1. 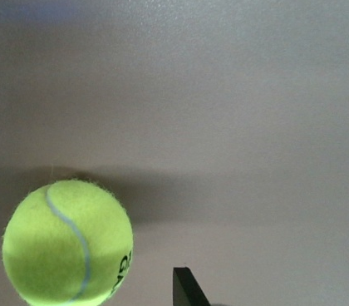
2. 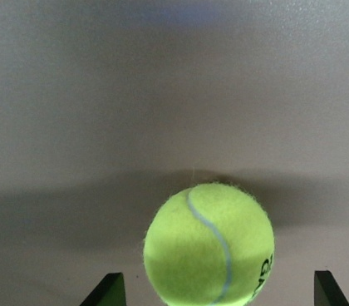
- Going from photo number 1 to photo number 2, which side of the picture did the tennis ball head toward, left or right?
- right
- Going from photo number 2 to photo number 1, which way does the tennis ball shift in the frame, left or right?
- left
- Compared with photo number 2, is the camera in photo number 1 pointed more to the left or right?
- right
